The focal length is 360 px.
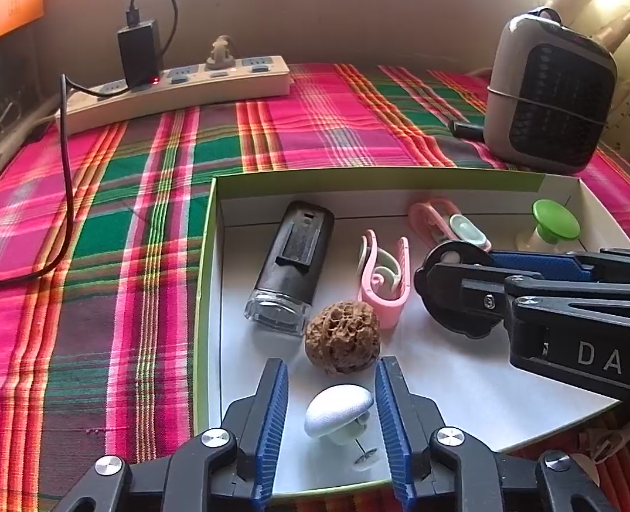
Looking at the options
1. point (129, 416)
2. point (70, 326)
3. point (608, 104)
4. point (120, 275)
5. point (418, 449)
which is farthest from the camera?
point (608, 104)

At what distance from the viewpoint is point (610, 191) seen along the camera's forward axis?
27.2 centimetres

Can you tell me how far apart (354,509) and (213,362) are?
2.99 inches

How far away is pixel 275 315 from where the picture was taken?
0.471 feet

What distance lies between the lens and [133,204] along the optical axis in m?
0.214

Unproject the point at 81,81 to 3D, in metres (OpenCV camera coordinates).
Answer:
(-0.357, -0.270, 0.419)

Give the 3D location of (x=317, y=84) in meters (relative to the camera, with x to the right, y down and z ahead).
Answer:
(0.002, -0.192, 0.374)

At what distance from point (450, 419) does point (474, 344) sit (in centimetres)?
4.0

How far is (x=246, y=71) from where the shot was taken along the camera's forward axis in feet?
1.083

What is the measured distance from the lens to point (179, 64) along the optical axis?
448 millimetres

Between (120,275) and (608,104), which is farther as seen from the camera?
(608,104)

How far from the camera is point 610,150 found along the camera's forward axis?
14.10 inches

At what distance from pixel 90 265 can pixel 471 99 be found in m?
0.430

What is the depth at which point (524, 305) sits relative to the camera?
0.085 metres

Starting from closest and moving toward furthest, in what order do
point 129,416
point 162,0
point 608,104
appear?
point 129,416 < point 608,104 < point 162,0

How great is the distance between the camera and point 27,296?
0.160 metres

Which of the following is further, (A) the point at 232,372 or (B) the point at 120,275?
(B) the point at 120,275

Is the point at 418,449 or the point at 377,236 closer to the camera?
the point at 418,449

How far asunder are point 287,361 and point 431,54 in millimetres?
526

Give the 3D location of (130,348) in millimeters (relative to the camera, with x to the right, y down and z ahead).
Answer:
(-85, 41, 146)

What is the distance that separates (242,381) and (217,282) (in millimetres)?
46

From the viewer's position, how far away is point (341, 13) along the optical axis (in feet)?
1.417

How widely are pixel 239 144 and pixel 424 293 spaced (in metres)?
0.183
